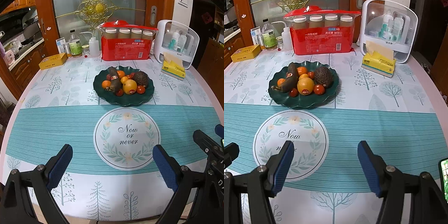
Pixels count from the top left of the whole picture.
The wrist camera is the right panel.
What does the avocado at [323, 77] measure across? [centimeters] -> approx. 6.9 centimeters
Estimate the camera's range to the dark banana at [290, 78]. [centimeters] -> approx. 38.6 centimeters
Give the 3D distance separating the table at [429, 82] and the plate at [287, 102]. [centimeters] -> approx. 62.5 centimeters
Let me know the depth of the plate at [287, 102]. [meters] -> approx. 0.383 meters
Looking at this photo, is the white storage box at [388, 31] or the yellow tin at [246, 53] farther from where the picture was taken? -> the yellow tin
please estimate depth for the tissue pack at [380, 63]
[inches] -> approx. 17.7 inches
